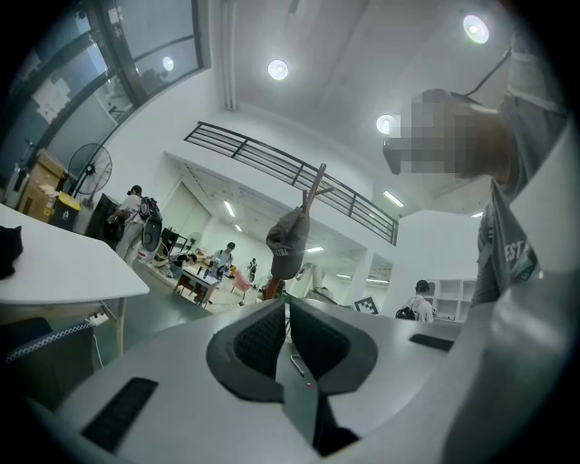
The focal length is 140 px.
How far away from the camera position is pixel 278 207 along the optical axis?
3.219m

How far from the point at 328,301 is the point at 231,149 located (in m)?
3.521

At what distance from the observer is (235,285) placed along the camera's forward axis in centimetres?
449.1

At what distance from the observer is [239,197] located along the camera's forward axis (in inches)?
138.19

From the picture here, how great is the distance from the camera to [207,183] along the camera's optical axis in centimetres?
367.8

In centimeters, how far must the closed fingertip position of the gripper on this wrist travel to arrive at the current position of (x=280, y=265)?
36.1

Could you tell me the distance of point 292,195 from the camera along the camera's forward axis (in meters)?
2.699

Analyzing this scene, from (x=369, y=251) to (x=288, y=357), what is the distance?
8.526ft

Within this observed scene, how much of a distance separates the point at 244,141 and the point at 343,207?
287.1cm

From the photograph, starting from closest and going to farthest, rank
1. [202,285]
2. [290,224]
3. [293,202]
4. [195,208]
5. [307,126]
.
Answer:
[290,224] → [202,285] → [293,202] → [307,126] → [195,208]

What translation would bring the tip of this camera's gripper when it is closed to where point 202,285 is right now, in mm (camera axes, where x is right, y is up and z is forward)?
(-1414, -820, 1864)

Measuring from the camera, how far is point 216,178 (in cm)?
321.7

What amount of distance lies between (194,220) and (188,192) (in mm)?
1424

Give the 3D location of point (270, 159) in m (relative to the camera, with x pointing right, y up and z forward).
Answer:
(-0.400, 1.733, 2.984)

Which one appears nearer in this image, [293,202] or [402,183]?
[293,202]

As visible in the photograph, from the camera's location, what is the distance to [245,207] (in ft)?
13.350

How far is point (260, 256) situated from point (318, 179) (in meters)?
6.648

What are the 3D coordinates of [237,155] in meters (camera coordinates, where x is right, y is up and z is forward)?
(-1.143, 1.780, 2.812)

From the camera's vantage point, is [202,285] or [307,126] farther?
[307,126]

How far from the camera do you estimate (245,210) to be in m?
4.387

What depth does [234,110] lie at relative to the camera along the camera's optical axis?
10.527ft

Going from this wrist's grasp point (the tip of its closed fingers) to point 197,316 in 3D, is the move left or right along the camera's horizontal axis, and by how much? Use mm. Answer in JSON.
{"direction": "left", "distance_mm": 1356}

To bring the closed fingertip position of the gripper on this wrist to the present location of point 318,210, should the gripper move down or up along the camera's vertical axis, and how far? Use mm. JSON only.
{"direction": "up", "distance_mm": 498}

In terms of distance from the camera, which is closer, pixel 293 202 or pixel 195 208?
pixel 293 202

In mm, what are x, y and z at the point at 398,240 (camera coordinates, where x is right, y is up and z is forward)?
(2891, -215, 2998)

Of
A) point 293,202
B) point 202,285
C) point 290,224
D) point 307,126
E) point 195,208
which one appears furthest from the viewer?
point 195,208

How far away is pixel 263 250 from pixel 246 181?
4.873 metres
